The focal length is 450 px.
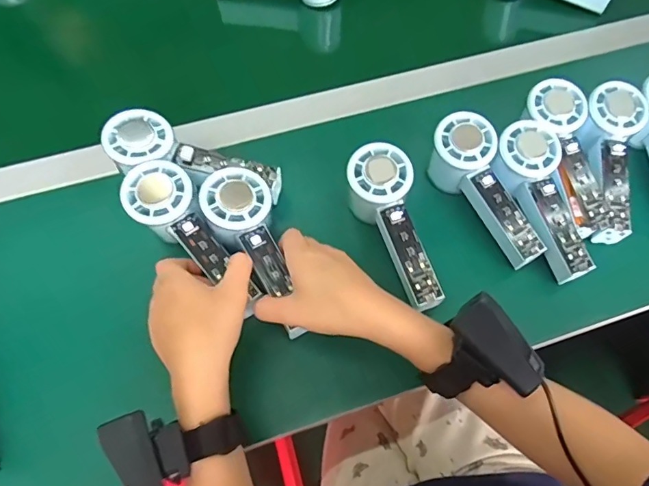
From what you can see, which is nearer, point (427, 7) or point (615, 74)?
point (615, 74)

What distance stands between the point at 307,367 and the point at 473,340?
0.539 ft

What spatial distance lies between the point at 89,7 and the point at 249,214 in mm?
890

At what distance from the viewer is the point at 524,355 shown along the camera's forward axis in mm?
277

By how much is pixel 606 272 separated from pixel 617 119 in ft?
0.558

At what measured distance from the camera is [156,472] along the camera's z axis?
0.919 feet

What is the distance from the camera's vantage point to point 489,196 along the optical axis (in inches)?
16.13

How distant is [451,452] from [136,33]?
1.070 metres

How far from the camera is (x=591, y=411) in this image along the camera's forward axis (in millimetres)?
303

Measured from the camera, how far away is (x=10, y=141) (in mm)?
1045

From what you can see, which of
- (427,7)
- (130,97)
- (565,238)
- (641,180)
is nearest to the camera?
(565,238)

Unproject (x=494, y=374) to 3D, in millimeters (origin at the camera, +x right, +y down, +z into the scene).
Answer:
(116, 90, 285)

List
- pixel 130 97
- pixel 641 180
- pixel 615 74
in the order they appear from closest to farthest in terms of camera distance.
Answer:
pixel 641 180 → pixel 615 74 → pixel 130 97

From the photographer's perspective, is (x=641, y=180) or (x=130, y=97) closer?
(x=641, y=180)

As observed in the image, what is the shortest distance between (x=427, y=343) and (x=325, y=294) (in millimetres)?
83

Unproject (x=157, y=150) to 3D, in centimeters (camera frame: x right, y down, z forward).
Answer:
(-14.3, -7.7, 43.5)

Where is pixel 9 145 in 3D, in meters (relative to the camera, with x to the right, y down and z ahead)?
(-0.633, -0.187, 1.054)

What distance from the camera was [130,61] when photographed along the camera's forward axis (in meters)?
1.146

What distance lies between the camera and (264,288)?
39.4 centimetres

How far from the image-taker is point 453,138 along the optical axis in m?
0.415

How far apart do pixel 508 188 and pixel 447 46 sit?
0.594m

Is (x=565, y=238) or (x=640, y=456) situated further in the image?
(x=565, y=238)

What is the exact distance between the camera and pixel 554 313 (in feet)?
1.744
